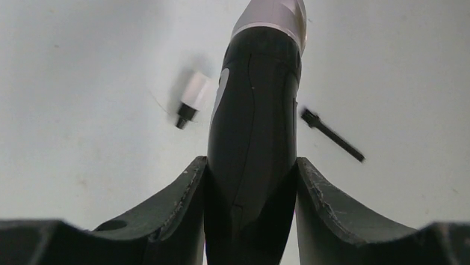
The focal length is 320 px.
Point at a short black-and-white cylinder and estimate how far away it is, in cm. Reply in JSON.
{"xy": [190, 97], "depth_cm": 29.6}
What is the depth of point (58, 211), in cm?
30.3
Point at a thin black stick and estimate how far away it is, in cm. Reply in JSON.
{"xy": [332, 135], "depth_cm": 32.4}
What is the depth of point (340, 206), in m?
0.087
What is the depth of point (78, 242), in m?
0.039
